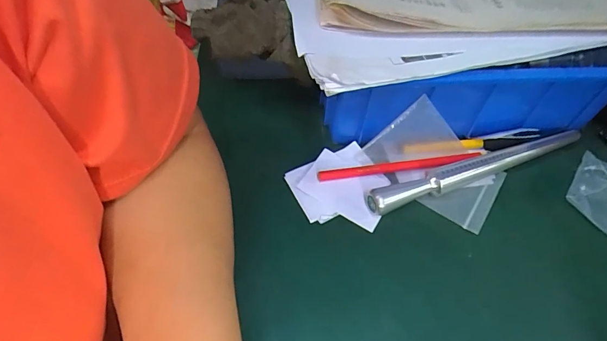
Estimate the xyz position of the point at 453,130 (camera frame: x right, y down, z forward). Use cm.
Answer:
(14.4, -3.8, 35.9)

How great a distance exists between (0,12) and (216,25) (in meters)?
0.23

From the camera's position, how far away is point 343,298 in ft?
0.90

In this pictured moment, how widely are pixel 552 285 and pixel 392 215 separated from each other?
0.431ft

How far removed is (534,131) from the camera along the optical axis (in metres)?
0.35

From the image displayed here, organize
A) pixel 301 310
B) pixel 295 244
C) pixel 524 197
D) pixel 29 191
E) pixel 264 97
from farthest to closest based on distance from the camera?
pixel 264 97, pixel 524 197, pixel 295 244, pixel 301 310, pixel 29 191

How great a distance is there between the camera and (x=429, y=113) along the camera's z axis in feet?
1.10

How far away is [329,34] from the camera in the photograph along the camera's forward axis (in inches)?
12.54

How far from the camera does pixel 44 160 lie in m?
0.15

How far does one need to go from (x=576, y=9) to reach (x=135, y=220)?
37.8cm

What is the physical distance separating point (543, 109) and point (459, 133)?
7.5cm

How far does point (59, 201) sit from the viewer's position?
6.50 inches

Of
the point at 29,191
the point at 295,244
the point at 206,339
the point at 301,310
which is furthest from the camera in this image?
the point at 295,244

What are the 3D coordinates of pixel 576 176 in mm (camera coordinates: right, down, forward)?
(250, 5, 340)

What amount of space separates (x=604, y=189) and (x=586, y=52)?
0.12 m

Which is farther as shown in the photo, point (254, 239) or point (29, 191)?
point (254, 239)

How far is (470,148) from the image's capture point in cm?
35.7

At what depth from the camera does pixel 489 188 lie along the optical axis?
339 mm

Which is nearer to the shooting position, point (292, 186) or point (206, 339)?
point (206, 339)

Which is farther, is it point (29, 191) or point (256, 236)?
point (256, 236)

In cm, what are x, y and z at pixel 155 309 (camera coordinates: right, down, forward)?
(-7.7, 7.2, 19.6)

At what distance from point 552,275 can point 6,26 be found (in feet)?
1.19

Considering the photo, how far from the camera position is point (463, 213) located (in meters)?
0.32
